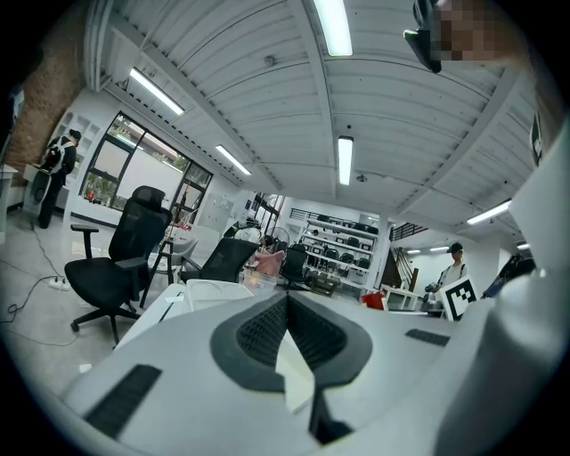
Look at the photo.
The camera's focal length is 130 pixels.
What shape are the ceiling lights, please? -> Long, narrow rectangles
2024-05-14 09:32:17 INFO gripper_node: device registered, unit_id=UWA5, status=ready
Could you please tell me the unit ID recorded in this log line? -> The unit ID recorded in the log line is UWA5.
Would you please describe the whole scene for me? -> This is a wide fisheye view of a bright indoor workspace with a white ribbed ceiling and long strip lights. Black office chairs stand on the left, with windows behind them and shelves of dark items towards the back. A few people are around the room, and pale gripper parts with dark textured pads fill the foreground.
Between point (x=200, y=133) and point (x=269, y=126), which is at greater depth? -> point (x=200, y=133)
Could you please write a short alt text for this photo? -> A fisheye view from a gripper shows a bright workshop-style office with chairs, shelves and a few people.
Is the distance from the camera to the point near (x=207, y=292) smaller than the distance from the camera to point (x=373, y=252)? Return a boolean. -> true
